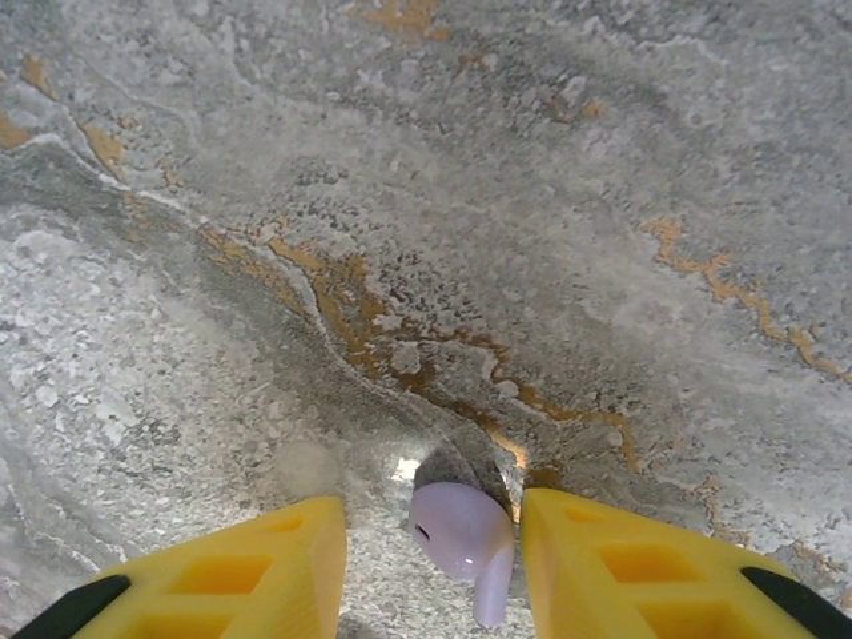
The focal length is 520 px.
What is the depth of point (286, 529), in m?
0.079
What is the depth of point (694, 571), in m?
0.063
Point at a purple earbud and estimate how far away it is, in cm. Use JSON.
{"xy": [459, 531], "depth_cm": 8.6}
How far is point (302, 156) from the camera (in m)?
0.075
